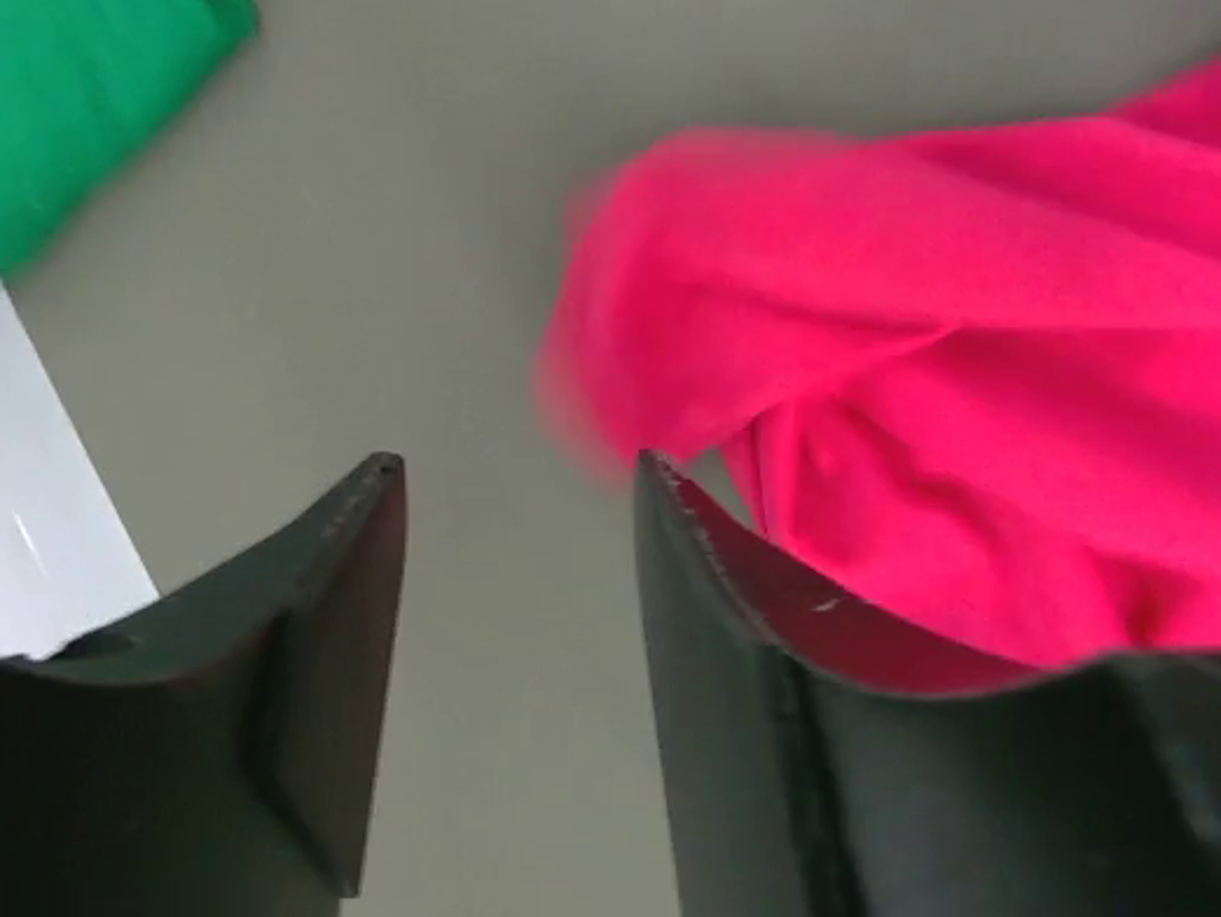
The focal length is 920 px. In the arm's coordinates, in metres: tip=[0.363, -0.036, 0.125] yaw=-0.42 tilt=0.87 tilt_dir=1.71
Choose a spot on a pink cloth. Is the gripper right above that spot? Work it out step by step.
Pink cloth: pixel (953, 349)
Spot straight below the gripper: (705, 388)
Gap right in the image ≈ 0.052 m
Gap up in the image ≈ 0.012 m
Image right, in the arm's axes = (cos(yaw), sin(yaw)) = (cos(-0.42), sin(-0.42)) = (0.913, -0.408)
Image up, in the arm's axes = (-sin(yaw), cos(yaw)) = (0.408, 0.913)
Move = gap right · image right + gap up · image up = 0.052 · (0.913, -0.408) + 0.012 · (0.408, 0.913) = (0.052, -0.010) m
Target = tip + move = (0.363, -0.036) + (0.052, -0.010) = (0.415, -0.046) m
Distance to move = √(0.052² + (-0.010)²) = 0.053 m
Lined up (within 0.02 m)? 0.053 ≥ 0.02, so no
